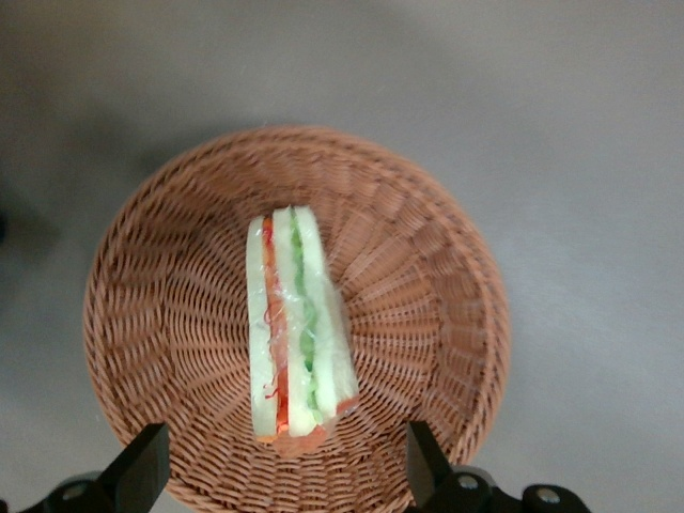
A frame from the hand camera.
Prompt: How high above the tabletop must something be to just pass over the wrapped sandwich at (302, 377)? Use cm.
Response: Roughly 12 cm.

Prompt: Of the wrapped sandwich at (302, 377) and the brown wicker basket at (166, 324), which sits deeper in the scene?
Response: The brown wicker basket.

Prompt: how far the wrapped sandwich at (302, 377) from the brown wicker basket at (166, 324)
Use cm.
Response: Roughly 15 cm.

